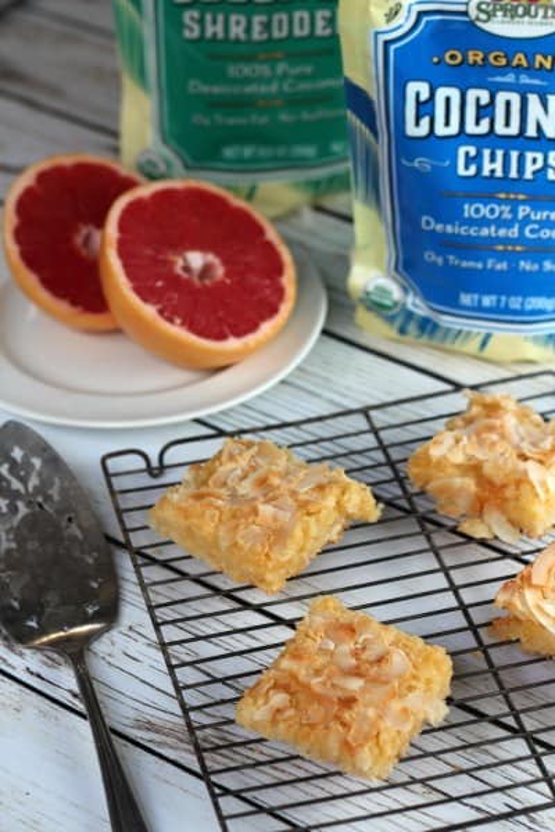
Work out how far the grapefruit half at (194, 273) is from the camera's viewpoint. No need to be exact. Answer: 0.89 m
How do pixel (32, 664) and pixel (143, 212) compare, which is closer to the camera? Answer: pixel (32, 664)
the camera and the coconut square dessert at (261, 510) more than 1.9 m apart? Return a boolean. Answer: false
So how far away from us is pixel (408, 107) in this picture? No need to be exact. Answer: 0.83 m
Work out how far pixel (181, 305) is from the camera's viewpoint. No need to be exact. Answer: 0.87 m
